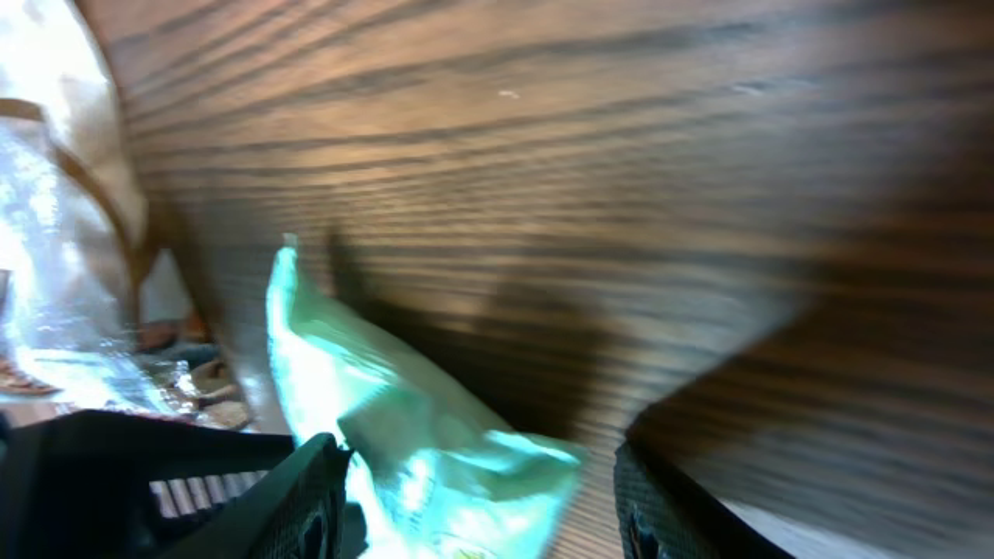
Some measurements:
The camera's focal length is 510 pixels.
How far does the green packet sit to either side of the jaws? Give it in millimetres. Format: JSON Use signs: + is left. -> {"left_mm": 6}
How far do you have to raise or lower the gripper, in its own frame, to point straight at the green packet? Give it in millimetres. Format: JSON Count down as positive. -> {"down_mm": 3}
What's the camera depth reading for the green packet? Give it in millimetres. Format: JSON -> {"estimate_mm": 94}
